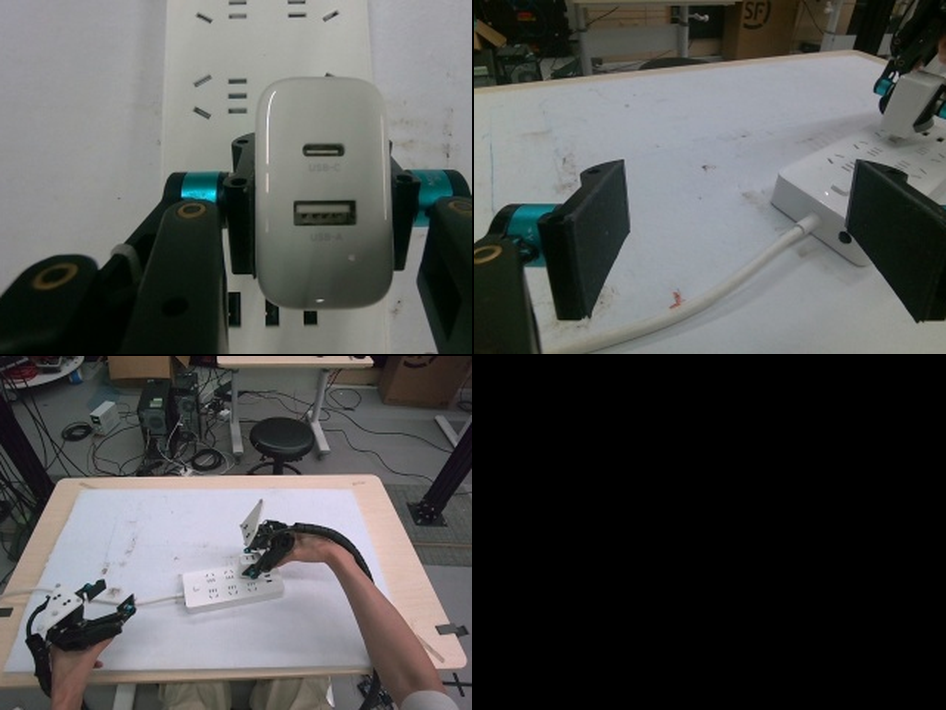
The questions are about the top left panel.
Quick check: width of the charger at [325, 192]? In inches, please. 1.3in
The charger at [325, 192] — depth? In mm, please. 81mm
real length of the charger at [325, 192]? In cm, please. 6.0cm
